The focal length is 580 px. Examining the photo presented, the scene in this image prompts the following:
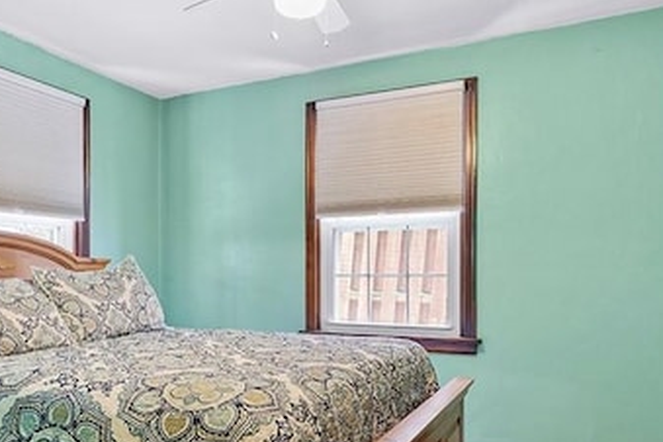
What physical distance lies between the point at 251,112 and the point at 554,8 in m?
2.04

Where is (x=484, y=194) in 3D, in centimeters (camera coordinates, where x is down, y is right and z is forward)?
(-14, 89, 355)

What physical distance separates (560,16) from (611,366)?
1918 millimetres

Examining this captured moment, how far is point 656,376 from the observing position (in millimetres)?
3113

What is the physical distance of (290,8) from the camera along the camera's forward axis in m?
2.33

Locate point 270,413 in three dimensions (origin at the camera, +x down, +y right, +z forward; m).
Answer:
(0.47, -0.15, 1.36)

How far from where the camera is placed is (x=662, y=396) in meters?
3.09

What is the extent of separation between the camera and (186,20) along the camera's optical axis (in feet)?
10.6

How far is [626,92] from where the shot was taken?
3324 mm

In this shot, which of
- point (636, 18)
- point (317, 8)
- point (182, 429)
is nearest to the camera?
point (182, 429)

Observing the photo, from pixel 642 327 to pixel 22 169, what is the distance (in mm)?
3595

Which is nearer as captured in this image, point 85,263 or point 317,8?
point 317,8

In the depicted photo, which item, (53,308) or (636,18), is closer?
(53,308)

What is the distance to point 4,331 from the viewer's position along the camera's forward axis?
84.4 inches

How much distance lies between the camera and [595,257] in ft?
10.8

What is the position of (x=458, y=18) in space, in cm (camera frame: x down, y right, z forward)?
(-109, 68, 334)

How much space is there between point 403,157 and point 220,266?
1.58 m

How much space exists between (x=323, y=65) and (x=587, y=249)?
2.02 meters

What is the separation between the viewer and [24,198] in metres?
3.32

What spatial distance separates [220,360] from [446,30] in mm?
2452

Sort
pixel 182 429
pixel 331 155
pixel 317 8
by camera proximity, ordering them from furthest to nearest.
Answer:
pixel 331 155 > pixel 317 8 > pixel 182 429

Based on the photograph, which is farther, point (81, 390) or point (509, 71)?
point (509, 71)

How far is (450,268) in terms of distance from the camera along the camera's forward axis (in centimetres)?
365
